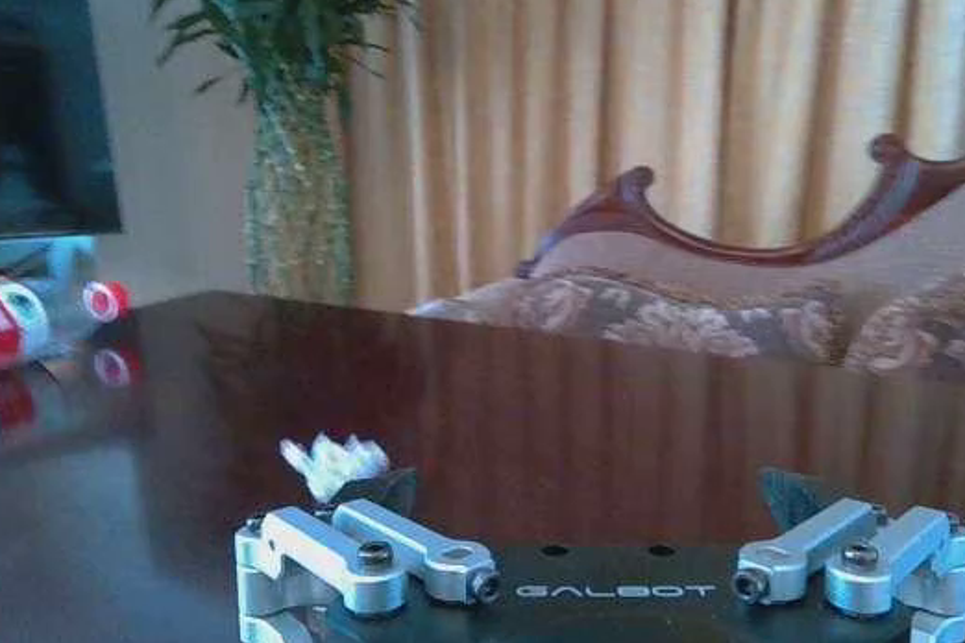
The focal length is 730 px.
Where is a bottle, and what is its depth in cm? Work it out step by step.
Pixel: (28, 320)
Edges: (36, 281), (55, 353)
Size in pixels = √((55 − 36)² + (353 − 281)²) = 74 px
Actual size ≈ 5.8 cm
Depth = focal length × actual size / size in pixels = 730 × 5.8 / 74 = 57.2 cm
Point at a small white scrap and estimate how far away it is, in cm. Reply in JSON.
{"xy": [331, 462], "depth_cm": 35.2}
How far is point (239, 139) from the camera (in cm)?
286.9
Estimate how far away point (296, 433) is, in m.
0.436
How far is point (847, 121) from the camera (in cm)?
205.2
